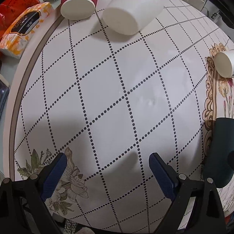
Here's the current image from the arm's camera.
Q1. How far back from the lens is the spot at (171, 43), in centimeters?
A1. 14.4cm

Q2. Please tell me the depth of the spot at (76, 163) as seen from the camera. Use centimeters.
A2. 13.6cm

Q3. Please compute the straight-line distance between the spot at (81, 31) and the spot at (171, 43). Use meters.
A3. 0.157m

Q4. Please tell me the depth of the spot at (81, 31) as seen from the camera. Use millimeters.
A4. 141mm

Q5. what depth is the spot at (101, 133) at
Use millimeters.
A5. 138mm

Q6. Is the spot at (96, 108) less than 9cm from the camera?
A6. no

